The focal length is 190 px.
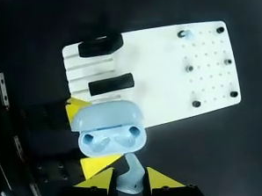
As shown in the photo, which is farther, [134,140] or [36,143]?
[36,143]

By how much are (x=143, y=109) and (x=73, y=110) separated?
17.8cm

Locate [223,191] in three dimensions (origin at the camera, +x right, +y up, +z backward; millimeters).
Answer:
(197, -200, -324)

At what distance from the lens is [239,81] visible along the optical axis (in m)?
0.31

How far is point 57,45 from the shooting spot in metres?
0.29

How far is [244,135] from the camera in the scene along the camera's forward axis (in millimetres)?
320

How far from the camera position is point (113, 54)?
0.951 feet

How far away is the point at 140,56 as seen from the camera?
0.960 feet

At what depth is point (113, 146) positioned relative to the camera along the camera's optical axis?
12.1 centimetres

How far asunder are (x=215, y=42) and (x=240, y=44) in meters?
0.06

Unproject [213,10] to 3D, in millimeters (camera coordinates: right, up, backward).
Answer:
(155, 168, -303)

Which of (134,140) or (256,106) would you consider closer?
(134,140)

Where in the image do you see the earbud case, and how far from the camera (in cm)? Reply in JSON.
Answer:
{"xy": [109, 128], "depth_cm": 11.7}

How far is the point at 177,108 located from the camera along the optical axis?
0.30m

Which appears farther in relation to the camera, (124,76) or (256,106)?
(256,106)

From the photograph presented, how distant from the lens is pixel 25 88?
0.29 m

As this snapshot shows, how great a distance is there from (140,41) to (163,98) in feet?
0.33
